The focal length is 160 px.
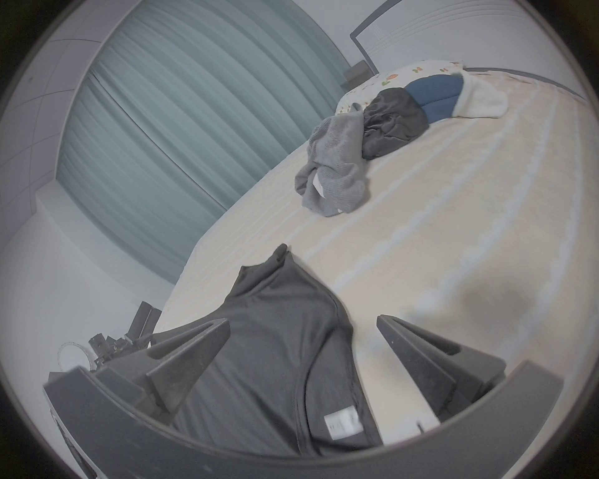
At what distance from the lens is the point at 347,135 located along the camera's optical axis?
0.834 feet

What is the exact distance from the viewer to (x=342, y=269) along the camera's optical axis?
0.196m

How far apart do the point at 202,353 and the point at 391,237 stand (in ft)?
0.668

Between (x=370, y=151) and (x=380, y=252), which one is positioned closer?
(x=380, y=252)

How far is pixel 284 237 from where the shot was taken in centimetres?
34.0

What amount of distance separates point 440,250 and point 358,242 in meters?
0.101

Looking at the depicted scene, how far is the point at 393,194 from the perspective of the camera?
0.702ft

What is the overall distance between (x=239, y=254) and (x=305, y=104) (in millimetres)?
1357

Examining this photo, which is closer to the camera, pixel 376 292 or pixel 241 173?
pixel 376 292

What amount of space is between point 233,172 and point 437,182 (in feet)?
4.920

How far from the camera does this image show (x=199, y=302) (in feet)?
1.473

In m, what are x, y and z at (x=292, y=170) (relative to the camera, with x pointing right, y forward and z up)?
(-0.031, 0.700, 0.313)

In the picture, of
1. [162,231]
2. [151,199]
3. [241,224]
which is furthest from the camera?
[162,231]

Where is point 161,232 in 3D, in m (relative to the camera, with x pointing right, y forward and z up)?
(-1.674, 1.595, 0.090)

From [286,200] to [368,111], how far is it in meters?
0.319

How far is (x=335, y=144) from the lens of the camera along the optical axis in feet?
0.816

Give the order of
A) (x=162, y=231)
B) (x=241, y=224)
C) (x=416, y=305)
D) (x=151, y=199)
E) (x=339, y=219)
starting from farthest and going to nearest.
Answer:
(x=162, y=231) → (x=151, y=199) → (x=241, y=224) → (x=339, y=219) → (x=416, y=305)

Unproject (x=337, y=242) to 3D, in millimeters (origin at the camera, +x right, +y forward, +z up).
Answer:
(56, 231, -5)

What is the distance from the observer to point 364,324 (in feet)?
0.454

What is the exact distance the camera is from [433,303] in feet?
0.357

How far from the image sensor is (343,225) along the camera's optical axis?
0.244 meters

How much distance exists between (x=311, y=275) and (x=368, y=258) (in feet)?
0.266

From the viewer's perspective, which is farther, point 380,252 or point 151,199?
point 151,199
